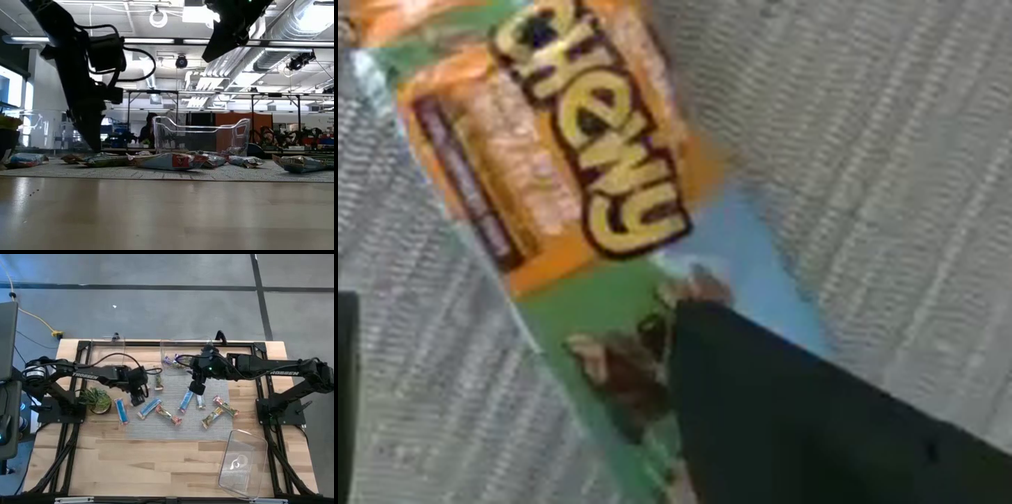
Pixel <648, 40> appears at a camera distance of 0.12 metres.
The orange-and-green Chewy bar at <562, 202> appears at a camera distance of 0.12 metres.
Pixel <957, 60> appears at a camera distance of 0.13 metres.
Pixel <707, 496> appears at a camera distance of 0.10 metres.
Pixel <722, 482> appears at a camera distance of 0.10 metres.
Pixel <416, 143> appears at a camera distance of 0.12 metres.
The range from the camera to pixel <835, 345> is 0.13 metres.
